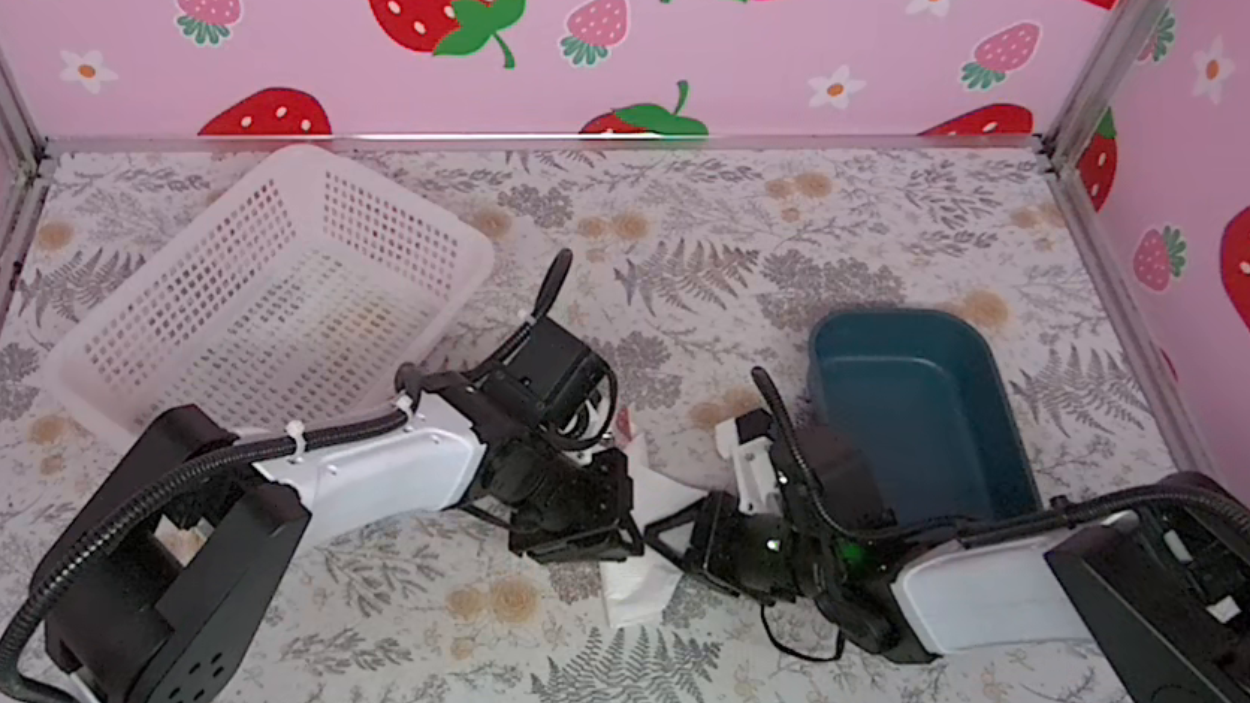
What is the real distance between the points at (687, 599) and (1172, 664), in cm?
46.1
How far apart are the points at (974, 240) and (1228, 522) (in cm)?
68.2
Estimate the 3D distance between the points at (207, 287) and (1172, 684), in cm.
82.8
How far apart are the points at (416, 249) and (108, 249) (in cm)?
34.0
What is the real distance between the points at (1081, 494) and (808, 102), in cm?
50.1
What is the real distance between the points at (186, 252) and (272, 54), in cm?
27.6
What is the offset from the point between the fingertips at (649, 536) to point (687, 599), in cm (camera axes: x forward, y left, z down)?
-3.0, -2.7, 4.4
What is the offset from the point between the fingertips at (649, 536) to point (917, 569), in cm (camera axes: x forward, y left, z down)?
-25.6, -12.9, -4.7
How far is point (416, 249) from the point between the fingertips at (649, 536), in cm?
35.0
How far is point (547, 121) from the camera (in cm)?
127.1
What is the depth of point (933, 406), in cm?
101.9
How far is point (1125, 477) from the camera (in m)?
0.982
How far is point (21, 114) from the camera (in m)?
1.226
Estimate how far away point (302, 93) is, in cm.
124.5
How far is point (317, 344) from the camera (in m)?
1.068
